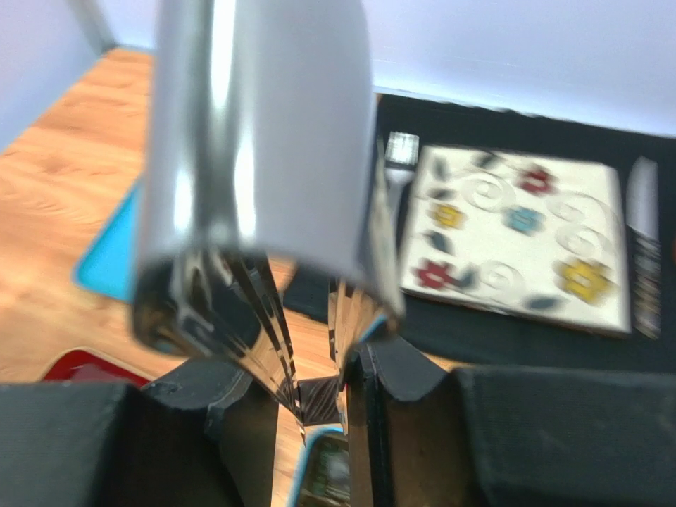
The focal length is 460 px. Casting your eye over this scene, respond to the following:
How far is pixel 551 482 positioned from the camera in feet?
0.097

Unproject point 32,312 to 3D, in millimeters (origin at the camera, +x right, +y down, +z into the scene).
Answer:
(-343, 66, 486)

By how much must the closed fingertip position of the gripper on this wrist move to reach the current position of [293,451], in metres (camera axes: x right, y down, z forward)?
(-0.030, 0.156, 0.244)

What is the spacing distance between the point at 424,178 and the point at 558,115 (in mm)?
224

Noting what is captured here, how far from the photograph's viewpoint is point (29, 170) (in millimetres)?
617

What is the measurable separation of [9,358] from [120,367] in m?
0.133

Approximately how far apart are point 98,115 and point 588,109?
0.692 metres

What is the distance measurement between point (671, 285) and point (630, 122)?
0.779 feet

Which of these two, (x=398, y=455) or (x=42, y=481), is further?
(x=398, y=455)

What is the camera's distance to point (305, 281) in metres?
0.473

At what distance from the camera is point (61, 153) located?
63.3cm

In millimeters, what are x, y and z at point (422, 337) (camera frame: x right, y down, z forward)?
(79, 79, 430)

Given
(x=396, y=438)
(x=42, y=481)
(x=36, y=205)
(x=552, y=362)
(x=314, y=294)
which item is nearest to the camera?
(x=42, y=481)

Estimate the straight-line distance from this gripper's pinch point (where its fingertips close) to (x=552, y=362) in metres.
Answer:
0.338

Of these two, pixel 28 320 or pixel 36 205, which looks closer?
pixel 28 320

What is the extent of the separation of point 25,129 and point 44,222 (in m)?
0.216

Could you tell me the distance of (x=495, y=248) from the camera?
47.7 cm

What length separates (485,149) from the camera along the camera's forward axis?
21.82 inches

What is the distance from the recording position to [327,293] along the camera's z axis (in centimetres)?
45.7

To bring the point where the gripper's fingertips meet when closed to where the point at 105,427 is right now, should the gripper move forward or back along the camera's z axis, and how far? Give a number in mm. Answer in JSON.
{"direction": "back", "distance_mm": 115}

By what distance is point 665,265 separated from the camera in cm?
46.3

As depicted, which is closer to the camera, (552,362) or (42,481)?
(42,481)

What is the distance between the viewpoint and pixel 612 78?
553 mm

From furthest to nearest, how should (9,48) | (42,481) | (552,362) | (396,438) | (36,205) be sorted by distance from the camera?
(9,48)
(36,205)
(552,362)
(396,438)
(42,481)

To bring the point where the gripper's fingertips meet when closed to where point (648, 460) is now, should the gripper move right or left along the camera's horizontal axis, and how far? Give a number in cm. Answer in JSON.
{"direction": "right", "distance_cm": 3.0}

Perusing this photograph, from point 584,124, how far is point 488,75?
13.4 cm

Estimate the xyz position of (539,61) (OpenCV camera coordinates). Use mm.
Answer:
(247, -237, 570)
